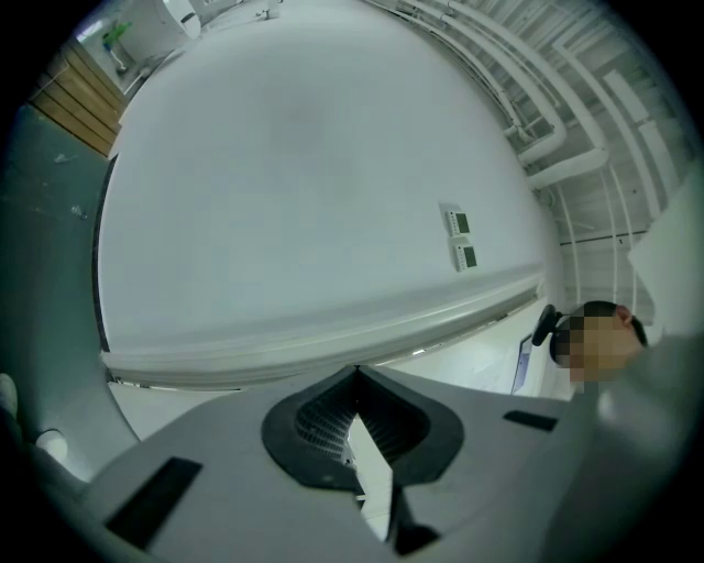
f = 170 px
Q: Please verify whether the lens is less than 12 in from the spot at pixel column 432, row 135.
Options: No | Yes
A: No
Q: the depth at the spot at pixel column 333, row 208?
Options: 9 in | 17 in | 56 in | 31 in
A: 17 in
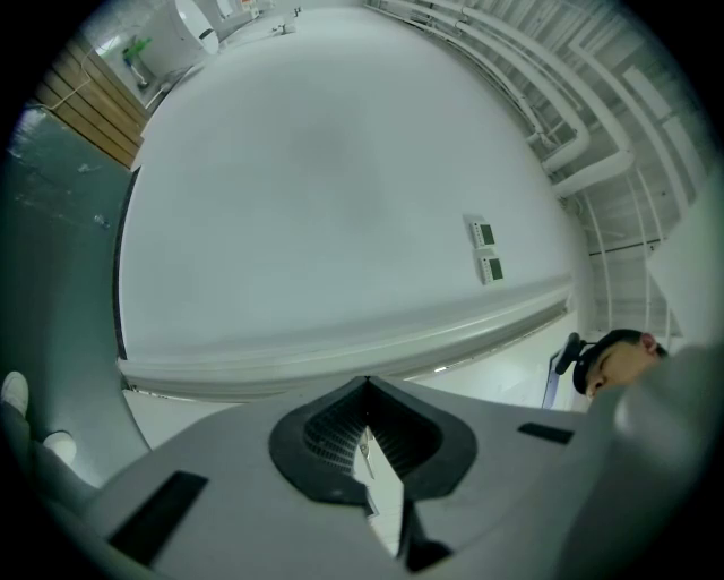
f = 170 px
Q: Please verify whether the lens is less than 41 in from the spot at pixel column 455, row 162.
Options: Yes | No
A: Yes
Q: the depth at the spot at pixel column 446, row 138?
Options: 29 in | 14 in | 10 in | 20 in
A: 20 in
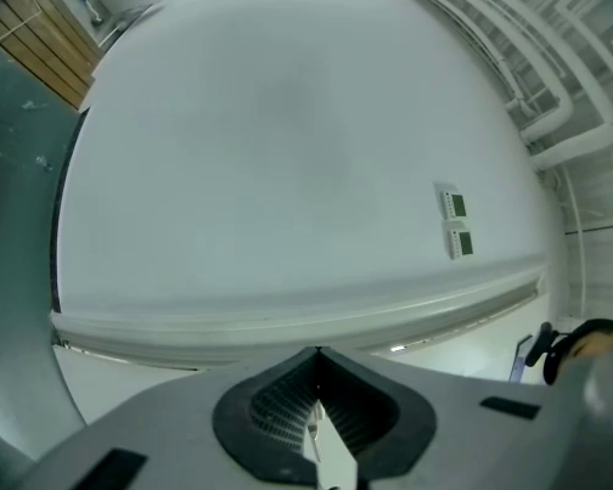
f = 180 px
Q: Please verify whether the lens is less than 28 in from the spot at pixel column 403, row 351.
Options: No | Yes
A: Yes
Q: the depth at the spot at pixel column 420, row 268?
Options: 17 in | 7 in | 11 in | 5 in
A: 17 in
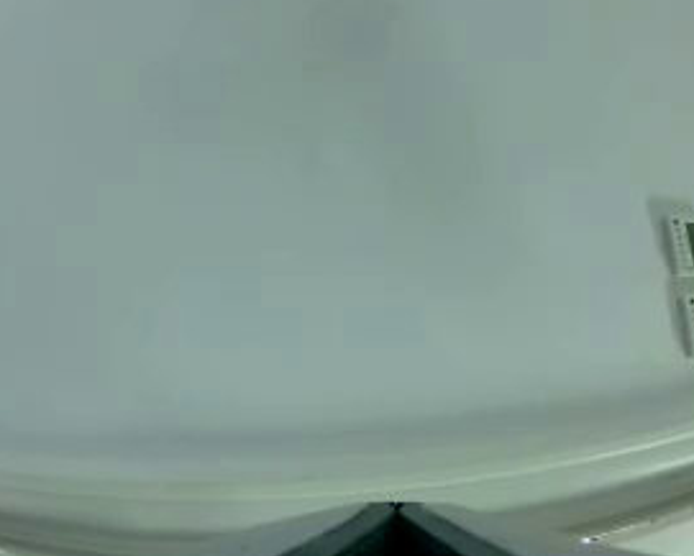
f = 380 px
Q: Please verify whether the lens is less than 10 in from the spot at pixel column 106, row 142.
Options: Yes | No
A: No
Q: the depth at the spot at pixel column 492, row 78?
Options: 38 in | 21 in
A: 21 in
